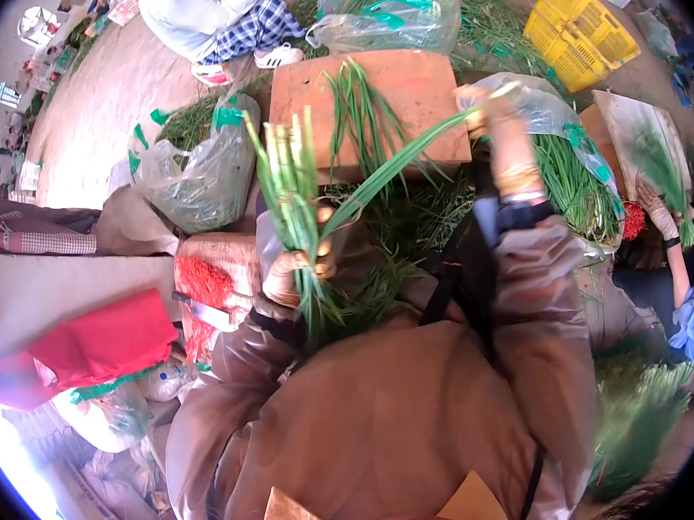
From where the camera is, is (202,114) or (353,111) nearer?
(353,111)

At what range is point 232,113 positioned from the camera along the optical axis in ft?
2.353

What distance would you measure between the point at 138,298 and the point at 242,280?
0.392 metres

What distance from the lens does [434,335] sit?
0.952 ft

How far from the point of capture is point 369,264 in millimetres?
499

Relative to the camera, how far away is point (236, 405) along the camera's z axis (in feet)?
0.890

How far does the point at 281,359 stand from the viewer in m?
0.375

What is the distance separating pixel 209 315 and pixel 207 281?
0.444 ft

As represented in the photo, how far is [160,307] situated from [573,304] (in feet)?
3.422

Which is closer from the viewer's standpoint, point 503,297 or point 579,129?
point 503,297

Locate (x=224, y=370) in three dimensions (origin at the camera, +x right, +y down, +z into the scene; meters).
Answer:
(-0.174, 0.160, 0.329)

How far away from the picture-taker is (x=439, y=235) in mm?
771

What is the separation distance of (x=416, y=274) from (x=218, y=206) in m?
0.725

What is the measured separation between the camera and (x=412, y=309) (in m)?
0.398

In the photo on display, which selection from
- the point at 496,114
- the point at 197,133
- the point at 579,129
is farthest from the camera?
the point at 197,133

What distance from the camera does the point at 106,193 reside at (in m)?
1.112

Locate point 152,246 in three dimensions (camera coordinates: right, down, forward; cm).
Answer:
(-79.4, -4.2, 87.4)

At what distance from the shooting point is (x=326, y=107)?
0.600m

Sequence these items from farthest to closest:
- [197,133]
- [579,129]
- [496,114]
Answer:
[197,133]
[579,129]
[496,114]

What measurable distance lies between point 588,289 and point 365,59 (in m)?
1.178

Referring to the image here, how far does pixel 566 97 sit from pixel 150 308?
1969mm

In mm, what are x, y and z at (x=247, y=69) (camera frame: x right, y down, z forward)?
(-470, -894, 954)

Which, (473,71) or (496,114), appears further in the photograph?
(473,71)
